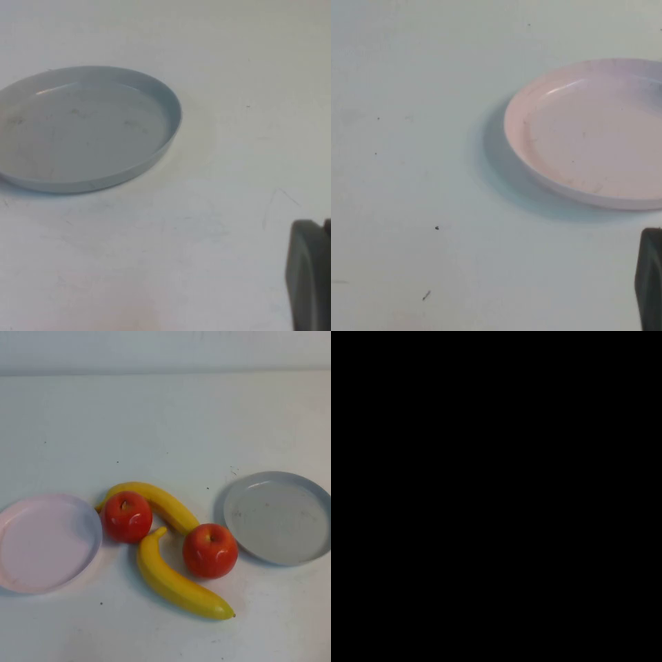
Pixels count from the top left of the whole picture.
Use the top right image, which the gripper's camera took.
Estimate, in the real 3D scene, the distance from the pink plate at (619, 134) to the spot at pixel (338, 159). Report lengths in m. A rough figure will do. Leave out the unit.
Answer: 0.23
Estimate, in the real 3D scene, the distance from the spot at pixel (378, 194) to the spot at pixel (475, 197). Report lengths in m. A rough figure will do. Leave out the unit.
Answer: 0.07
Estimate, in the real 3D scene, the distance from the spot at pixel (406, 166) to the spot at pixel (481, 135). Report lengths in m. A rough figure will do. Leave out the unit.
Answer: 0.07
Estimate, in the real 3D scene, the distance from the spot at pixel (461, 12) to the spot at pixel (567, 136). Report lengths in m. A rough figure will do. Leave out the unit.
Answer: 0.29
